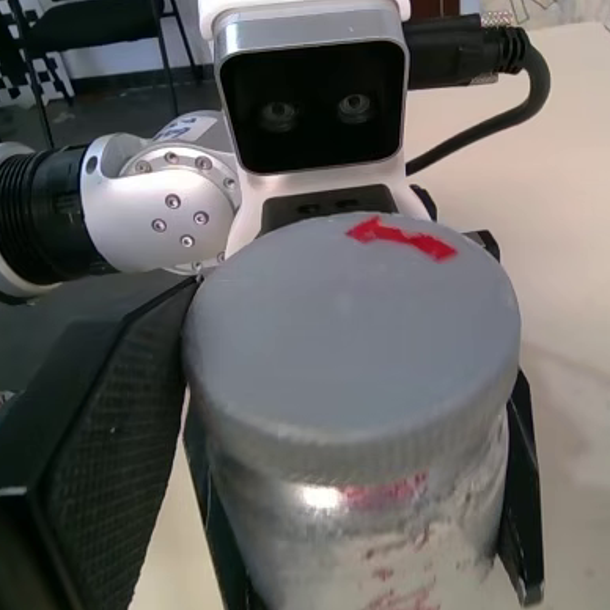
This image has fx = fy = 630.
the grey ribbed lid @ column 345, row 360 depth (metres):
0.082
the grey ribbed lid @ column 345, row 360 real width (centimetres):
4.6
